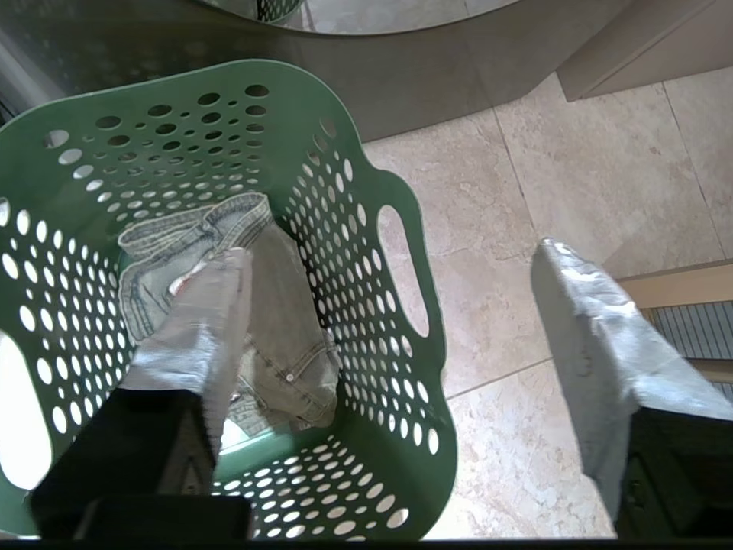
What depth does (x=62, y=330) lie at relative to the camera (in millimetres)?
418

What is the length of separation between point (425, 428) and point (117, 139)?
35.1 cm

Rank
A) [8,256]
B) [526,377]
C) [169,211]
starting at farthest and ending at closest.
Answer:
[526,377] → [169,211] → [8,256]

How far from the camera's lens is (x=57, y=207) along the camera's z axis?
16.19 inches

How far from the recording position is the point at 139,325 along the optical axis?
555 mm

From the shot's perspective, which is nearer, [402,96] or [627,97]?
[402,96]

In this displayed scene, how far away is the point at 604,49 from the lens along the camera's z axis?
0.697 metres

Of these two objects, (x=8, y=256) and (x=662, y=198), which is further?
(x=662, y=198)

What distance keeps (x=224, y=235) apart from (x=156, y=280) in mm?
95

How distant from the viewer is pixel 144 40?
0.338 metres

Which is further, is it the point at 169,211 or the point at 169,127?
the point at 169,211

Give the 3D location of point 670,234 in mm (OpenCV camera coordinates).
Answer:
(510, -67, 838)

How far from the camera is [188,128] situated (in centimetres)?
41.1

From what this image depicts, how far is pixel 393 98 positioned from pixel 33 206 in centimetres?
36.8

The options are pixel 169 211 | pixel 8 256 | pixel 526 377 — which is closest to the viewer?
pixel 8 256

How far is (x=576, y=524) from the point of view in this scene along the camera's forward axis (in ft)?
2.326

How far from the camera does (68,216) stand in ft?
1.415

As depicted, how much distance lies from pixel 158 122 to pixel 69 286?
18.2cm

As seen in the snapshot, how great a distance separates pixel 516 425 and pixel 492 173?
38.0 centimetres

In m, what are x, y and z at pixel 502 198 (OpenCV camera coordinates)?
(0.212, -0.119, 0.772)

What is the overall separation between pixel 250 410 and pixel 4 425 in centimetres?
28.4

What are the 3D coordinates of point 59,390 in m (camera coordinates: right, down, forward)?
(-0.247, 0.093, 0.388)

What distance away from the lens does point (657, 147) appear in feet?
2.841
